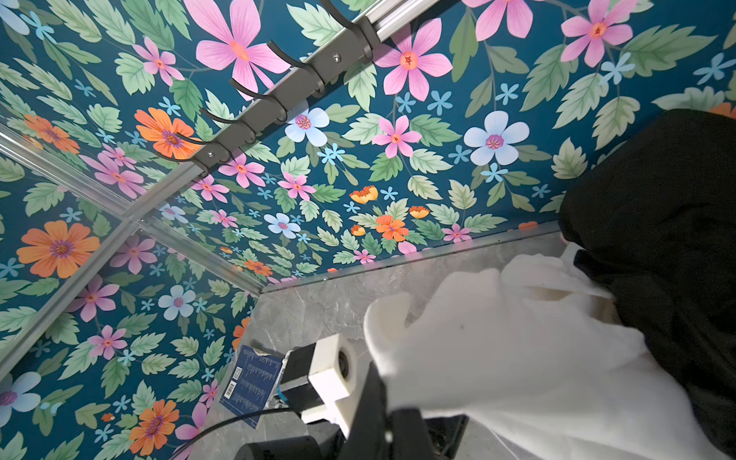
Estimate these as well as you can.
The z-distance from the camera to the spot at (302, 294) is 78cm.
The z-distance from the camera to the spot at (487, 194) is 46cm.
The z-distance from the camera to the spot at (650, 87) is 29cm.
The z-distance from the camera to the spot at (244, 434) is 62cm.
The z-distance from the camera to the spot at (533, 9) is 27cm.
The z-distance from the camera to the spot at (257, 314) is 86cm.
